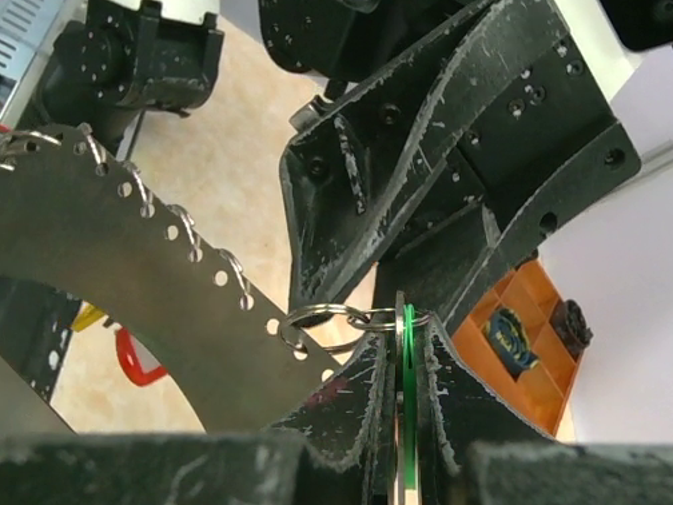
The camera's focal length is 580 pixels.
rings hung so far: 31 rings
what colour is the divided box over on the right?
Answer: orange
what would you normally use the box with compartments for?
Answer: storing and sorting small items
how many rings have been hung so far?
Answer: 31 rings
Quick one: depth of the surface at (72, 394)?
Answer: 16.5 in
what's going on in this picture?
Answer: a black robot gripper is holding a thin green item with metal rings on it, next to a curved metal plate with holes along its edge and other black machine parts.
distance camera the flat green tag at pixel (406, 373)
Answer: 4.1 in
